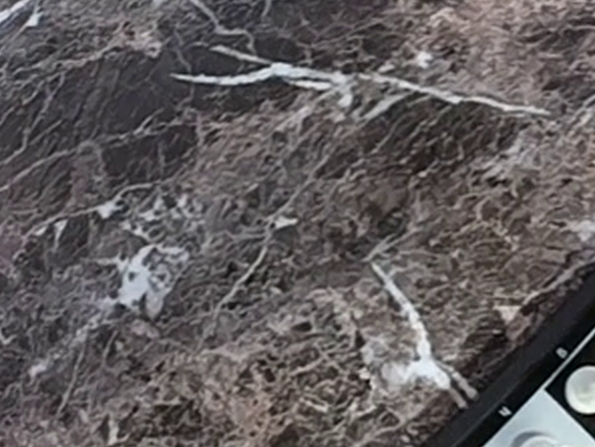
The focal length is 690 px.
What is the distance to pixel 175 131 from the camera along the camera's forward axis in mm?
300

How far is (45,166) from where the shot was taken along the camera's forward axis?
11.65 inches

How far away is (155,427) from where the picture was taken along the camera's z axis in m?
0.26

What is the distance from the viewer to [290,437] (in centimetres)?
25.8

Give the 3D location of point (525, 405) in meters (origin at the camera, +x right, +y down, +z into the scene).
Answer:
(0.083, 0.069, 0.241)

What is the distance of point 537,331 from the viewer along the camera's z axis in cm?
26.6

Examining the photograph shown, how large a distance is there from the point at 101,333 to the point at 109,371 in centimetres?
1.6

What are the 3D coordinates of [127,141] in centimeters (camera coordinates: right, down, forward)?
(-7.5, -3.5, 29.8)

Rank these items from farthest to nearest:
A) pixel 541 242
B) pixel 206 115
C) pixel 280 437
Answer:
pixel 206 115
pixel 541 242
pixel 280 437

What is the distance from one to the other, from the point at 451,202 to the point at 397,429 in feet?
0.32

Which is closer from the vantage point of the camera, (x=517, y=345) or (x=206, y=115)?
(x=517, y=345)

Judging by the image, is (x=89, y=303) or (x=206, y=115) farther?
(x=206, y=115)

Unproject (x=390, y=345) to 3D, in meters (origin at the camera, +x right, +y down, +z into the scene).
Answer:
(0.036, 0.048, 0.268)

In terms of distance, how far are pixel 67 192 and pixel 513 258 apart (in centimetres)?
19.2

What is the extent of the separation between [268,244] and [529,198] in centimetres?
11.3

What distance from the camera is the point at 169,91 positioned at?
30.6 cm

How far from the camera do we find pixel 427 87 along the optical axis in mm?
303

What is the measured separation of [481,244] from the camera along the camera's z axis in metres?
0.28

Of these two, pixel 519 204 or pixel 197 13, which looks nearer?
pixel 519 204

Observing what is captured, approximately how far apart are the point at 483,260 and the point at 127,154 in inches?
6.24

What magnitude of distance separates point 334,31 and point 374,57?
0.02m

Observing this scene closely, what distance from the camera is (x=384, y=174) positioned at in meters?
0.29

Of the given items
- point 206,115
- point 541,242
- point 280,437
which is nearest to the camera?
point 280,437
